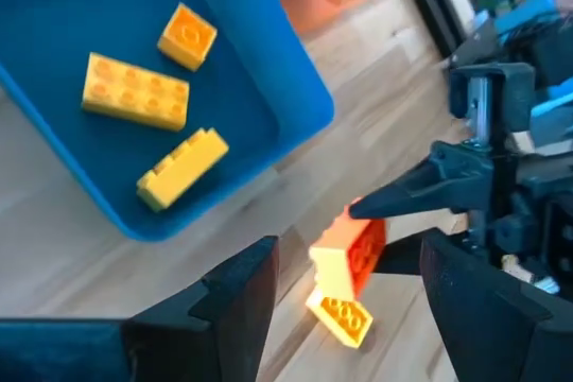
Query: What's the depth to the yellow-orange studded plastic brick located at (129, 93)? Use cm.
Result: I'd estimate 23.0cm.
Query: Please determine how far apart the yellow-orange studded plastic brick located at (129, 93) and the blue bin located at (260, 94) are. Use cm.
Result: roughly 12.0cm
Query: Camera distance of the blue bin located at (260, 94)? Use cm.
Result: Close to 32.3cm.
Query: I'm about to grab the yellow-orange studded plastic brick located at (129, 93). How wide is it? Use cm.
Result: Around 3.6cm, I'd say.
